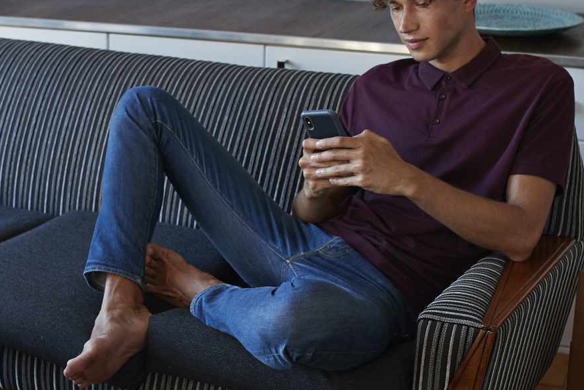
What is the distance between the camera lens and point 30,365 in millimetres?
2272

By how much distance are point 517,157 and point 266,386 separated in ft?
1.97

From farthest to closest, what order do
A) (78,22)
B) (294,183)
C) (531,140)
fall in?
(78,22)
(294,183)
(531,140)

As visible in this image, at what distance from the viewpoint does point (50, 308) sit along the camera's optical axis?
2210mm

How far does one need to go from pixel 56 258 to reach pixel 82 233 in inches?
6.4

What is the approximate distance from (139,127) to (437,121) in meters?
0.56

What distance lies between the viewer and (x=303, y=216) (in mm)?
2355

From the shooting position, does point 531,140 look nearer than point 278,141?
Yes

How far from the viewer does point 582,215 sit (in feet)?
7.91

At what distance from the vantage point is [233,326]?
2076 mm

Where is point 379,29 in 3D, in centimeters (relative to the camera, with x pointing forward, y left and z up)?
(316, -23, 43)

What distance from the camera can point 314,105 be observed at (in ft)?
8.55

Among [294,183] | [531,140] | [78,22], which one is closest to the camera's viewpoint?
[531,140]

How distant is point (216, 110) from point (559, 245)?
32.1 inches

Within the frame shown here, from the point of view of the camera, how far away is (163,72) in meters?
2.81

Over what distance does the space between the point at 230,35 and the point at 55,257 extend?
3.10ft

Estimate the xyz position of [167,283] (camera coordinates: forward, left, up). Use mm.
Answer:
(2250, 235, -167)

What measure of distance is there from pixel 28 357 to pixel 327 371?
62 cm

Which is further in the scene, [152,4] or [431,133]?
[152,4]

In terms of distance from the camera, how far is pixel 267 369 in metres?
2.04

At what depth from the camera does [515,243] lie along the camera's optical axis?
2.15m

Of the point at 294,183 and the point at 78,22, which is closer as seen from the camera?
the point at 294,183

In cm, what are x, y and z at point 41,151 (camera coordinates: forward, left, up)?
(282, 60, 10)
